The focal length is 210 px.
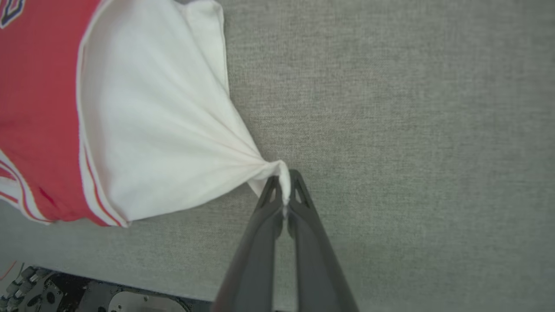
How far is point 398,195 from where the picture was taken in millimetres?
107

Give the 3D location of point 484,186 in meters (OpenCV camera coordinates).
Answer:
(0.101, 0.015, 0.100)

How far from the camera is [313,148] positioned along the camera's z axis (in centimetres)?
11.0

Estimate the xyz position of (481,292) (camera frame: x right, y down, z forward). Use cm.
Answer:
(10.6, 7.1, 10.5)

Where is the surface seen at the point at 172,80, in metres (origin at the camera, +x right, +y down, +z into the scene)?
(-0.056, -0.040, 0.114)

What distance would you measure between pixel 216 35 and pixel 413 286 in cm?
16.9

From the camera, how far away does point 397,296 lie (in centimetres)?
11.2

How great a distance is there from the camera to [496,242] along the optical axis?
10.1 cm

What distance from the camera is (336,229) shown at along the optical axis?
0.11 m

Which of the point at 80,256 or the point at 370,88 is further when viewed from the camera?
the point at 80,256

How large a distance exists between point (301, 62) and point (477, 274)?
141 mm

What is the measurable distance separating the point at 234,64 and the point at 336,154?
0.07 metres

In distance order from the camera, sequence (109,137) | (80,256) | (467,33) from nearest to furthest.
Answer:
(467,33)
(109,137)
(80,256)

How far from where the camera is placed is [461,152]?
0.331ft

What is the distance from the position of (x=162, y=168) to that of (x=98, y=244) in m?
0.08

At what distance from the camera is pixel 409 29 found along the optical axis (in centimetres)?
10.0

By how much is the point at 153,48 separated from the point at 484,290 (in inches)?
8.53

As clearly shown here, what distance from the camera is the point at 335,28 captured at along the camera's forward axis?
10.5 centimetres

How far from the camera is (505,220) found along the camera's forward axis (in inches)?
3.93

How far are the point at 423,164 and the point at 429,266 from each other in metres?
0.05

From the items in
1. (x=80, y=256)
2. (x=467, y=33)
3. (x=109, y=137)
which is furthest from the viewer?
(x=80, y=256)

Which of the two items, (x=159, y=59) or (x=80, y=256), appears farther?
(x=80, y=256)
